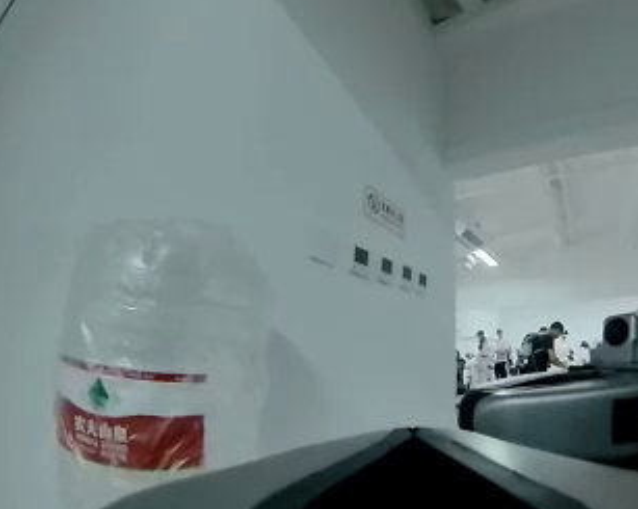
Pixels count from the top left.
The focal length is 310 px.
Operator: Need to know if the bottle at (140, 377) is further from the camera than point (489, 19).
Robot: Nope
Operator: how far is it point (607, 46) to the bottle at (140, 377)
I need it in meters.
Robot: About 2.200 meters
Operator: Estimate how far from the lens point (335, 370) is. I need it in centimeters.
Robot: About 80.7 centimeters
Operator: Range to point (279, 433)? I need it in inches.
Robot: About 25.7 inches
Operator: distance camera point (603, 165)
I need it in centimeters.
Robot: About 240.6 centimeters
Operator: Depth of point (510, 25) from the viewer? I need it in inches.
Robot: About 59.2 inches
